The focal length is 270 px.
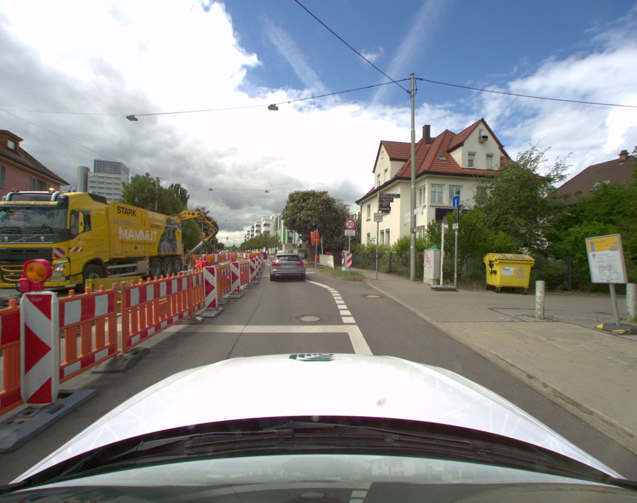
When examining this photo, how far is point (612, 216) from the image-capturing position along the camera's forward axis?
1982cm

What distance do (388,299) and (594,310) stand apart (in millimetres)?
4993

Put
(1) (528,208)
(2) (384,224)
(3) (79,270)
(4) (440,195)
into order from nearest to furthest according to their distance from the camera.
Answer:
1. (3) (79,270)
2. (1) (528,208)
3. (4) (440,195)
4. (2) (384,224)

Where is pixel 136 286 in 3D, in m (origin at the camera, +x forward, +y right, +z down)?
(4.07, -2.78, 0.53)

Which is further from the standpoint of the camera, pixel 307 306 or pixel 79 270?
pixel 79 270

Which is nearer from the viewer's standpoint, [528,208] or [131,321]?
[131,321]

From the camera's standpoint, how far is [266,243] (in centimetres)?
7530

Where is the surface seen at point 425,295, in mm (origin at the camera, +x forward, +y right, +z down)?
(8941, 3418, 1395)

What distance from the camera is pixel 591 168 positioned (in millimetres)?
31709

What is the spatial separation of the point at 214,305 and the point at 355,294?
474 centimetres

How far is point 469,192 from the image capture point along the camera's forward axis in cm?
2172

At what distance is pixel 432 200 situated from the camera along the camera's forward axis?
21499 mm

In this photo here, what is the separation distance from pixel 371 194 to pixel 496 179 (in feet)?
49.1

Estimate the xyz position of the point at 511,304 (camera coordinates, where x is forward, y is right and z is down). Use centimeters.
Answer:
(754, 515, 141)

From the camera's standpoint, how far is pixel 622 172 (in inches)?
1105

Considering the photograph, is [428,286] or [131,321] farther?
[428,286]

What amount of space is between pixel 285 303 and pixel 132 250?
9157 mm

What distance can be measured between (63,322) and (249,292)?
24.0 ft

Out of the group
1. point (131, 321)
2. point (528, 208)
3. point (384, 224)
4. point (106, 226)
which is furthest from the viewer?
point (384, 224)

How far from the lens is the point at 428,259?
11986mm

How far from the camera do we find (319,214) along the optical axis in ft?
79.5

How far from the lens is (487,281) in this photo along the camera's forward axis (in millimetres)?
11001

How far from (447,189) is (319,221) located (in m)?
10.3
